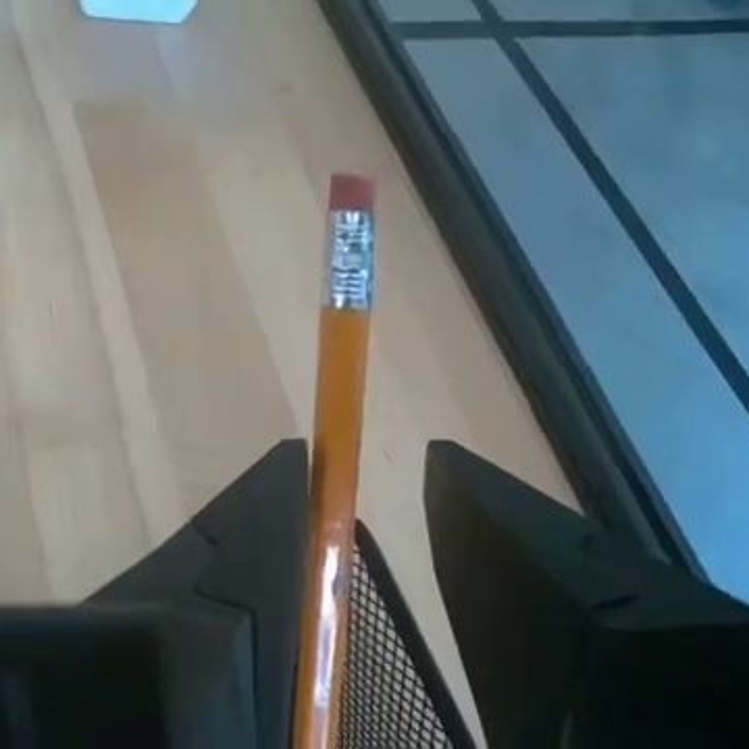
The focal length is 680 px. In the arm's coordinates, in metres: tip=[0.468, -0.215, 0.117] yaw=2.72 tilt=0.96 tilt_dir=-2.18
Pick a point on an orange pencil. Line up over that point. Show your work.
Orange pencil: pixel (340, 396)
Spot straight below the gripper: (233, 642)
Offset right in the image ≈ -0.007 m, after correcting for the viewing angle (in raw pixels, the point is right of the landing spot)
Offset up in the image ≈ 0.010 m
Image right, in the arm's axes = (cos(yaw), sin(yaw)) = (cos(2.72), sin(2.72)) = (-0.912, 0.409)
Image up, in the arm's axes = (-sin(yaw), cos(yaw)) = (-0.409, -0.912)
Move = offset right × image right + offset up × image up = -0.007 × (-0.912, 0.409) + 0.010 × (-0.409, -0.912) = (0.002, -0.012) m
Target = tip + move = (0.468, -0.215) + (0.002, -0.012) = (0.470, -0.227) m
Distance to move = √(0.002² + (-0.012)²) = 0.012 m
Lined up to begin with (within 0.02 m)? 0.012 < 0.02, so yes
